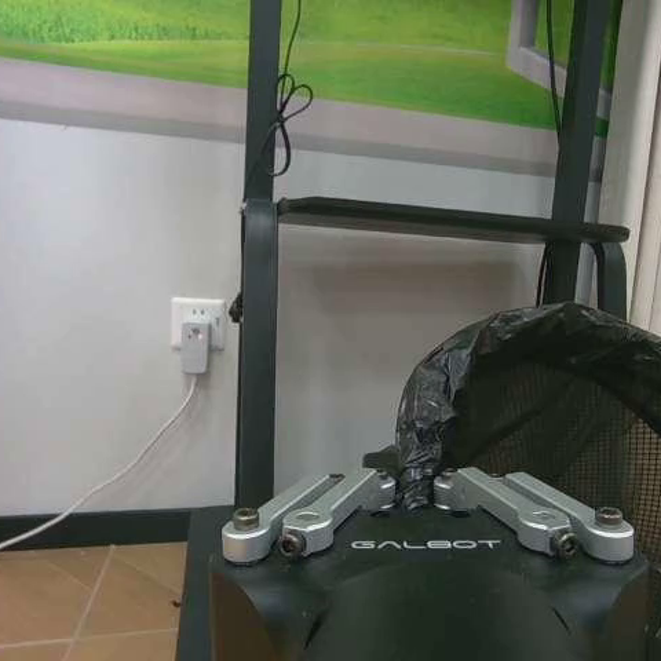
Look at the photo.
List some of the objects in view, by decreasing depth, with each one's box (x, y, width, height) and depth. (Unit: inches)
- white wall outlet: [171, 297, 56, 53], 36.0 in
- white power adapter: [180, 322, 31, 53], 35.0 in
- black cable: [244, 0, 70, 191], 34.9 in
- black metal stand: [178, 0, 450, 661], 28.6 in

